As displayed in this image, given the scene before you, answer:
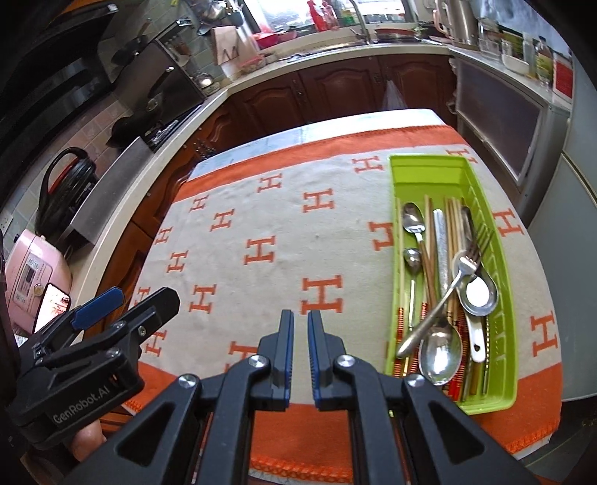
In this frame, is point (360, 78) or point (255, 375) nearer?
point (255, 375)

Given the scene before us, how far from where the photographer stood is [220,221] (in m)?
0.388

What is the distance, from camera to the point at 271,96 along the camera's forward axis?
0.884 m

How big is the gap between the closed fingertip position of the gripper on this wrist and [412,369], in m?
0.129

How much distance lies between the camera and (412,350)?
17.6 centimetres

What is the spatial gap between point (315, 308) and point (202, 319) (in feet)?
0.521

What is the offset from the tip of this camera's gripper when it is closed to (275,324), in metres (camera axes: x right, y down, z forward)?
(-0.028, 0.040, 0.120)

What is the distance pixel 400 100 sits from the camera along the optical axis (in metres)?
0.789

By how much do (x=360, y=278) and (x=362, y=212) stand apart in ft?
0.317

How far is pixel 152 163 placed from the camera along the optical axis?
0.514 m

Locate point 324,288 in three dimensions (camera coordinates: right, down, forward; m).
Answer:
(0.028, 0.035, 0.254)

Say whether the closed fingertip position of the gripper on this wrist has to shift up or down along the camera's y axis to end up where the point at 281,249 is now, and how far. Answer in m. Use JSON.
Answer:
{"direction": "up", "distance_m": 0.047}

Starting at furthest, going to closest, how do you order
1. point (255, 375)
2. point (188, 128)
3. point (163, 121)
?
1. point (163, 121)
2. point (188, 128)
3. point (255, 375)

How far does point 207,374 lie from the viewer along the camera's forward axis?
0.239 metres

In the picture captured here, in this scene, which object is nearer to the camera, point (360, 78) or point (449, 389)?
point (449, 389)

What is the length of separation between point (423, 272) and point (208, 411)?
9.07 inches

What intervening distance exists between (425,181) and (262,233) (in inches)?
10.00

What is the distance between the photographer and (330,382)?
0.238 ft

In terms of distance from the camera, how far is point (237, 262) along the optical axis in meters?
0.319

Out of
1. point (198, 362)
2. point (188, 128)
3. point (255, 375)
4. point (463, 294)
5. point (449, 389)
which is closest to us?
point (255, 375)

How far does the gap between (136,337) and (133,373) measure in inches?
1.03

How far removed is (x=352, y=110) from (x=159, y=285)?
106.6 cm

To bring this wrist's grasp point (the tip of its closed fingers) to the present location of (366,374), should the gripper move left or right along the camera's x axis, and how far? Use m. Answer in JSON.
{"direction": "right", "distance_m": 0.022}

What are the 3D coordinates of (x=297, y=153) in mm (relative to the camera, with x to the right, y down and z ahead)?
(-4, -208, 427)

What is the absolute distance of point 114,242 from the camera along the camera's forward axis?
1.318ft

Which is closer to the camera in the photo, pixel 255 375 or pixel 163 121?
pixel 255 375

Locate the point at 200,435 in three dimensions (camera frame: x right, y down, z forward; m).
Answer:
(-0.033, 0.060, 0.054)
